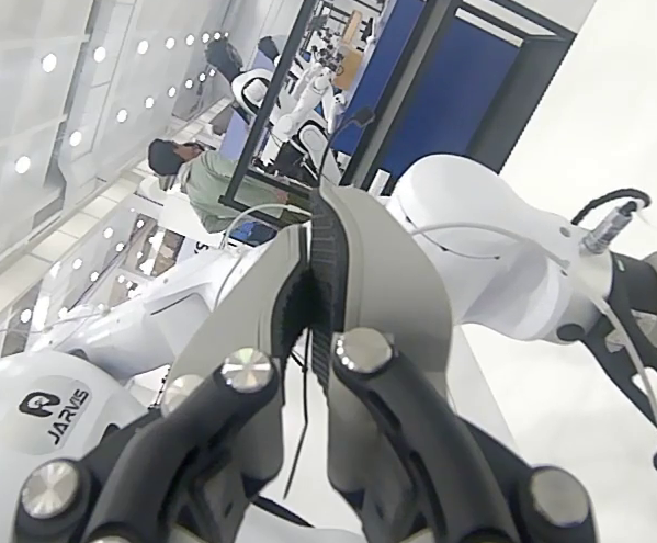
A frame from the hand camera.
Can you tell how far the spot at (x=77, y=148) is from the camera? Measure in meters. Leave out the unit.
5.96

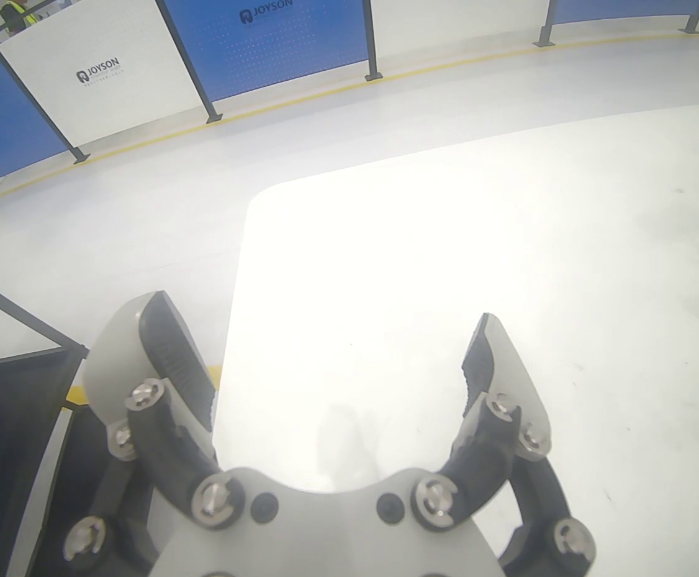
Can you tell how far the spot at (x=537, y=37) is from the camera? Measure in meters. Leave out the unit.
2.55

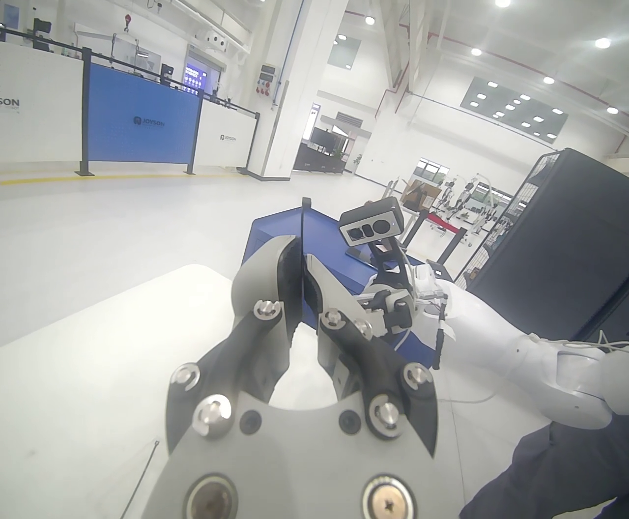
Can you tell how far the spot at (x=101, y=213) is from the camera? Measure in meters. Leave out the unit.
1.88

